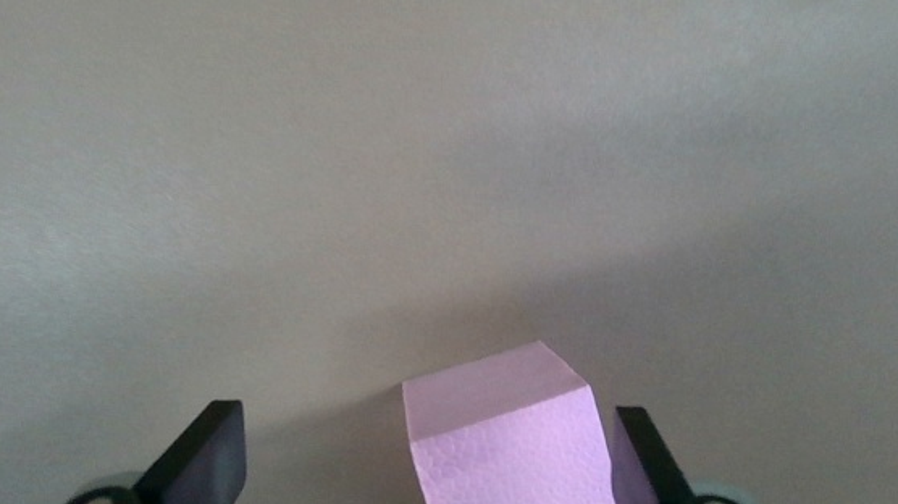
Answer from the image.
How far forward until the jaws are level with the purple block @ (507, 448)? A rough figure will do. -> Close to 3 cm.
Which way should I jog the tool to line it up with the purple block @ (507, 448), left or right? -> For the purple block @ (507, 448), it's right.
